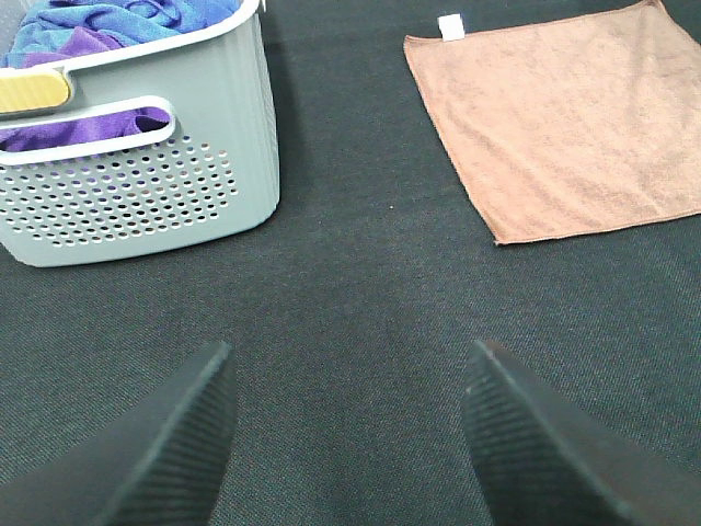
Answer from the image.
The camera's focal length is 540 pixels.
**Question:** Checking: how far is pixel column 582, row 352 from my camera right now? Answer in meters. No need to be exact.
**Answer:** 0.38

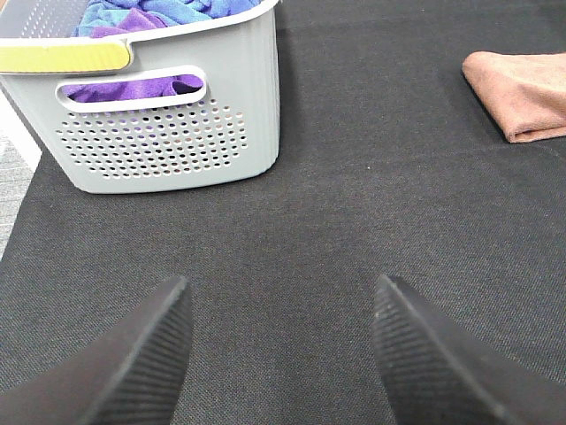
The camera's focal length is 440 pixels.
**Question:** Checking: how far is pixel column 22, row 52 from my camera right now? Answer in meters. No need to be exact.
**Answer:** 0.31

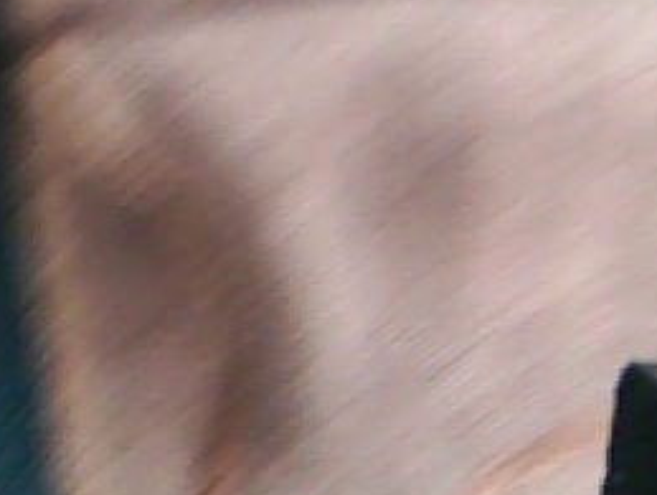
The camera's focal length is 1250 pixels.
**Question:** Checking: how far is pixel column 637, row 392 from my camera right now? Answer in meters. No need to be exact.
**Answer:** 0.12

